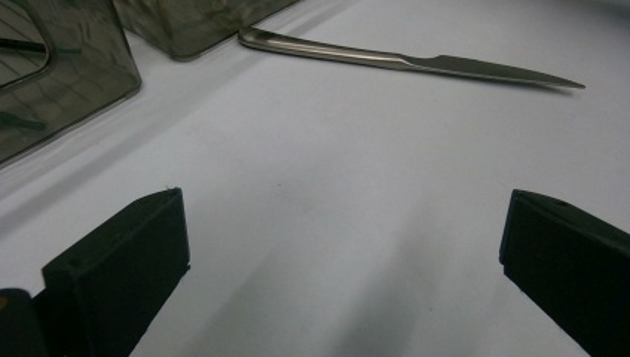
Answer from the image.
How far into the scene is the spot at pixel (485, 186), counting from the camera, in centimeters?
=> 16.3
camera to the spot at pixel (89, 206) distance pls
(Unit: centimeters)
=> 13.3
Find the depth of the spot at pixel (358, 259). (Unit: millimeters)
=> 132
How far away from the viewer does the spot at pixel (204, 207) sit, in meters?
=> 0.139
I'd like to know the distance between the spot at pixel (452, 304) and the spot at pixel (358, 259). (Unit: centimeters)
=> 4.0
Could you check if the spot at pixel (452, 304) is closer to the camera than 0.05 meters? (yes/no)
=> No
